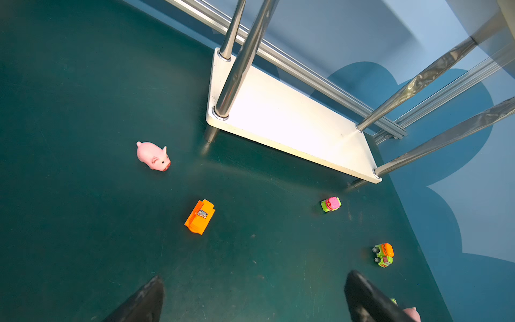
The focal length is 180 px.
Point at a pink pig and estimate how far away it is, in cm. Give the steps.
Pixel: (153, 156)
Edge pixels: (150, 167), (155, 145)
Size in pixels = √((155 - 150)² + (167 - 145)²) = 23 px
Physical size ≈ 3.1 cm
Depth = focal length × physical size / size in pixels = 180 × 3.1 / 23 = 24.3 cm
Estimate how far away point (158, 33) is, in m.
0.401
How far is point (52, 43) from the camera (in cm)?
27.8
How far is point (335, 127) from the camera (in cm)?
49.5
